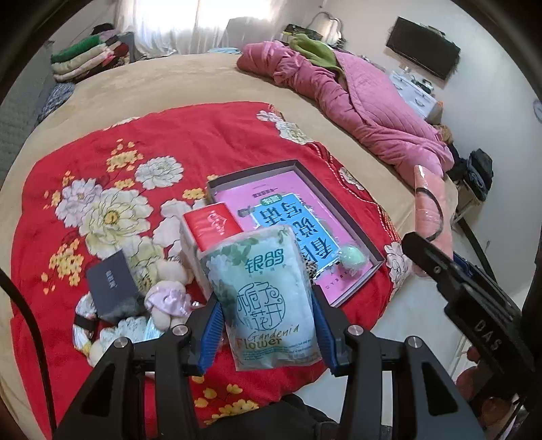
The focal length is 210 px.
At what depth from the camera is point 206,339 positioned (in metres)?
0.08

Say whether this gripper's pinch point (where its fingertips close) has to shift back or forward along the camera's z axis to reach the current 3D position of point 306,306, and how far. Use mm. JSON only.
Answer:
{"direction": "back", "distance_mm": 35}

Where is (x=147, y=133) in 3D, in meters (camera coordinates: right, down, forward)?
(-0.331, -0.279, 0.444)

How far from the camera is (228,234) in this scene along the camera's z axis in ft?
0.86

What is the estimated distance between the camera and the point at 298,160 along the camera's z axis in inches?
19.99

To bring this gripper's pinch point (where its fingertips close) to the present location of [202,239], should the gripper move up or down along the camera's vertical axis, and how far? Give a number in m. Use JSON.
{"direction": "up", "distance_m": 0.031}

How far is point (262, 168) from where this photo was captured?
433 mm

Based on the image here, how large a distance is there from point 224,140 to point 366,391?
0.56 m

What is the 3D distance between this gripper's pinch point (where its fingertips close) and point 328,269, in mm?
255

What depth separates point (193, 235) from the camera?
247mm

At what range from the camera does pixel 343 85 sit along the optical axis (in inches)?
29.13

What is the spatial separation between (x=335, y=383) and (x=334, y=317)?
2.930 ft

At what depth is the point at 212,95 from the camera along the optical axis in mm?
657

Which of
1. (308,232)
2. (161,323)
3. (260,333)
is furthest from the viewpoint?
(308,232)

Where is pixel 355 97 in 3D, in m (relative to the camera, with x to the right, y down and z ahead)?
(0.368, -0.594, 0.690)

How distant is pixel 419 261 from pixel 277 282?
106mm

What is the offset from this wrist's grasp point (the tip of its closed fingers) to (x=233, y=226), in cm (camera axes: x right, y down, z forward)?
(-4.6, -4.7, 14.0)

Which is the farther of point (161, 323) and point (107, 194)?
point (107, 194)

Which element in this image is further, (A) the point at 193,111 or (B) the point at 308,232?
(A) the point at 193,111

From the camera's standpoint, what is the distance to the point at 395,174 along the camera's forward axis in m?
0.63

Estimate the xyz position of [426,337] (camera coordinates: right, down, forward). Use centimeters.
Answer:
(93.1, 59.8, 86.1)

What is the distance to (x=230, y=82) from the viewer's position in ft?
2.52

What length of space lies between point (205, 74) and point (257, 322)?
3.849 ft

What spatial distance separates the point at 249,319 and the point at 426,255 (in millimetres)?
122

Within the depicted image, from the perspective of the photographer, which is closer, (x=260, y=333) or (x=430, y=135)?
(x=260, y=333)

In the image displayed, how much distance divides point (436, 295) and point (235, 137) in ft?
4.85

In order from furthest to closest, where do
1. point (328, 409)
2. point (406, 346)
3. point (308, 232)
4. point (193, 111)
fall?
1. point (328, 409)
2. point (193, 111)
3. point (308, 232)
4. point (406, 346)
